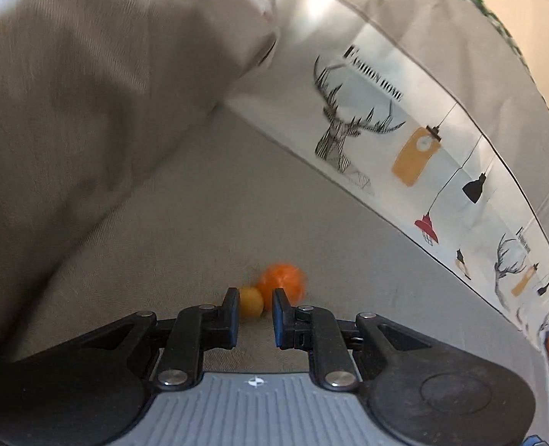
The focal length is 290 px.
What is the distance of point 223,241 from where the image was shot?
0.772 feet

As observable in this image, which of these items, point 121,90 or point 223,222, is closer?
point 121,90

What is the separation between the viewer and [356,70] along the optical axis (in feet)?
1.36

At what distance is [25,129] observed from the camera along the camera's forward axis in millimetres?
62

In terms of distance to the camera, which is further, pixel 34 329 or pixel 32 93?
pixel 34 329

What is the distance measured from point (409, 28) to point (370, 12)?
0.251ft

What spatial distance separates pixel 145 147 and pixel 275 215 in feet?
0.51

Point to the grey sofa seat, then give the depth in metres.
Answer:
(197, 215), 0.229 metres

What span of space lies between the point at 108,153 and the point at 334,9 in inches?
16.50

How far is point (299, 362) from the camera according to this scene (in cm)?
20.7

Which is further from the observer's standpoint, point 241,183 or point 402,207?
point 402,207

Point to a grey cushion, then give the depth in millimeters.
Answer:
(75, 96), 80 millimeters

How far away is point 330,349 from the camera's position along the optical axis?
74mm

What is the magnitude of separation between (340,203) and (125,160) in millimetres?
291

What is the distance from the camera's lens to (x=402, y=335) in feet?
0.27

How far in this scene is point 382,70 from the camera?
41.2cm

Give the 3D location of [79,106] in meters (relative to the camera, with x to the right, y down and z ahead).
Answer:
(-0.075, -0.046, 0.085)

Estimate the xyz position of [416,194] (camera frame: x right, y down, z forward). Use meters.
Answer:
(0.277, -0.055, 0.507)

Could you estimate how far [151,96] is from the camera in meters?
0.13

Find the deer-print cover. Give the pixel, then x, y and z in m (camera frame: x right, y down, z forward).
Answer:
(399,150), at (0.231, -0.133, 0.478)

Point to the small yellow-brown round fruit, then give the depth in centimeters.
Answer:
(250,301), 19.0 centimeters
